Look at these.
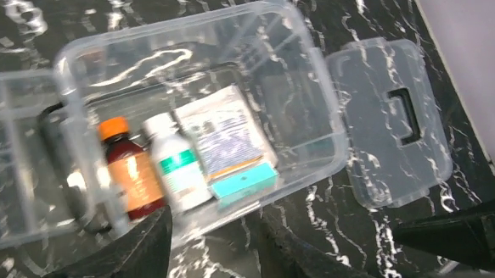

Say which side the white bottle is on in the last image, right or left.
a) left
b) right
a
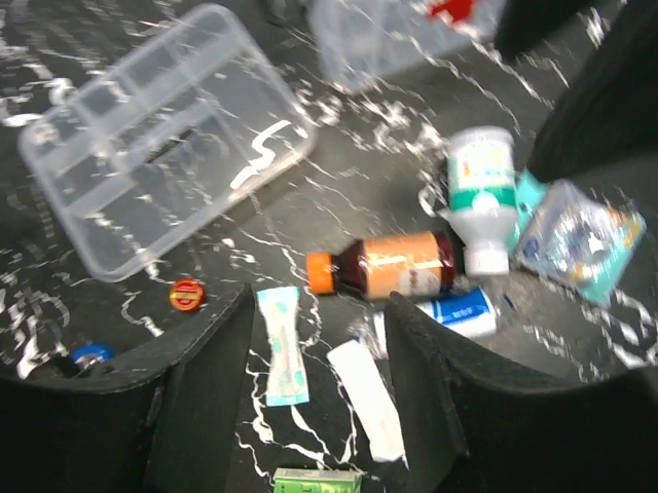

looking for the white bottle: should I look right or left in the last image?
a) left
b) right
b
